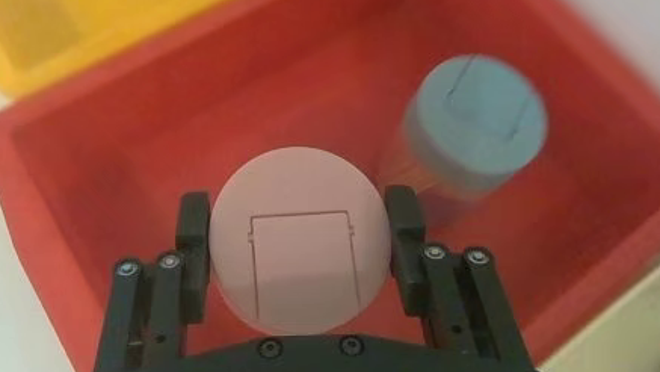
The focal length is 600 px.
Operator: Give your best guess for how wide the grey-blue-lidded jar is.
[A] 3 inches
[B] 2 inches
[C] 6 inches
[D] 4 inches
Robot: B
